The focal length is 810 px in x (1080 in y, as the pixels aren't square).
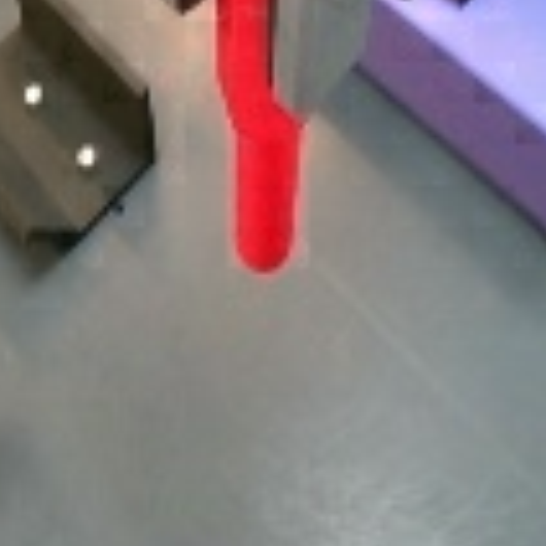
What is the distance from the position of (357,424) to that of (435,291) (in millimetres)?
71

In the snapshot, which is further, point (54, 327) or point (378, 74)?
point (378, 74)

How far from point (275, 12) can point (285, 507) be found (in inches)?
10.61

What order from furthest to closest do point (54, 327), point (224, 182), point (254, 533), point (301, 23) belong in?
point (224, 182), point (54, 327), point (254, 533), point (301, 23)

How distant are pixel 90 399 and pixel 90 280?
0.05 meters

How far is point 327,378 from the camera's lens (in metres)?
0.41

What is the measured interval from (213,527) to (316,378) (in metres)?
0.07

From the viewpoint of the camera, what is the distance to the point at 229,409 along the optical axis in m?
0.40

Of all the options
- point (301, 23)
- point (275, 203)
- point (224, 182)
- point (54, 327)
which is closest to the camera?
point (301, 23)

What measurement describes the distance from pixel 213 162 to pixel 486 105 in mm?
149

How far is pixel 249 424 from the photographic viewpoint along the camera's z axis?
1.297ft

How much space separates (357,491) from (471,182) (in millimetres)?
151

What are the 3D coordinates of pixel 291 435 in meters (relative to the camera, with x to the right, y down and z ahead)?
(0.008, 0.058, 0.394)

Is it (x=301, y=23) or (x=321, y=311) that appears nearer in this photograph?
(x=301, y=23)

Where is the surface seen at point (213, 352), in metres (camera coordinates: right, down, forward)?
(-0.030, 0.030, 0.409)

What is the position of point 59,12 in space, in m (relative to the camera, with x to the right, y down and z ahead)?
(-0.120, -0.110, 0.438)

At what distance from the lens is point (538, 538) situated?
0.38 m

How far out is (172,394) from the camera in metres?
0.40

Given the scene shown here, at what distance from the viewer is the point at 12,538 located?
37.1 cm

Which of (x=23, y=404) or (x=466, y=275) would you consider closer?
(x=23, y=404)

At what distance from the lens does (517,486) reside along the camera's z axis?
38.7 cm

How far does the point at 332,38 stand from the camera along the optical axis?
13.7 cm

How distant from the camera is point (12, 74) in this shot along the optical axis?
47.2cm
